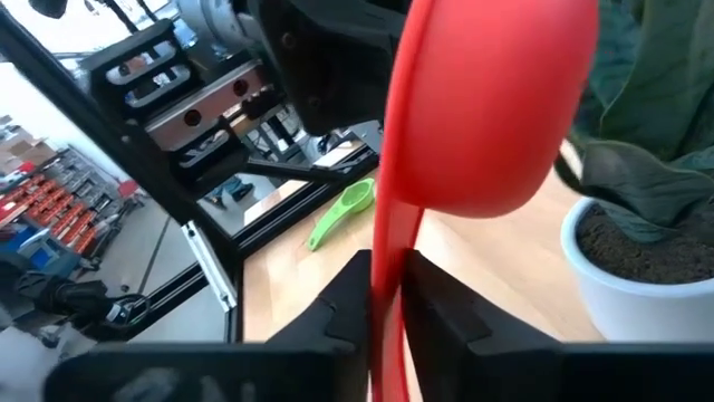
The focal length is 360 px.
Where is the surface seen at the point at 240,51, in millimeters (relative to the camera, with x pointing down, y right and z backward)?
(-61, -47, -151)

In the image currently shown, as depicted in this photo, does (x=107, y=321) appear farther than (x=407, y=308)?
Yes

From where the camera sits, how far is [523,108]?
0.070 meters

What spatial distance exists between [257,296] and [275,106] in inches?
15.69

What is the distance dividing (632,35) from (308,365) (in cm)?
18.1

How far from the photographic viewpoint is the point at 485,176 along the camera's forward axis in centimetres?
7.5

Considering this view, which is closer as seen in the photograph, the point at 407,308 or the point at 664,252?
the point at 407,308

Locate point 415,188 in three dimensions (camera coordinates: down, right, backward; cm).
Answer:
(-0.2, 1.3, -7.8)

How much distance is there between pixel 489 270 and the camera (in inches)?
13.05

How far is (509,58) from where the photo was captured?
0.214 ft

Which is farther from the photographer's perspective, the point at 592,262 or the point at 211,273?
the point at 211,273

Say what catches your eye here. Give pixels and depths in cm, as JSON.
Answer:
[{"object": "bowl", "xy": [490, 101], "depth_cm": 6.8}]

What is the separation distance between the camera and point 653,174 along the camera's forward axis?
14.8 centimetres

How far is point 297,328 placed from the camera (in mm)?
60

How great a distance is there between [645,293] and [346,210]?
38.1cm

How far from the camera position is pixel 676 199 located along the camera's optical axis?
165mm

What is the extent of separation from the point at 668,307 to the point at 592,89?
115mm

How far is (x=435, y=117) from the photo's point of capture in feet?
0.228
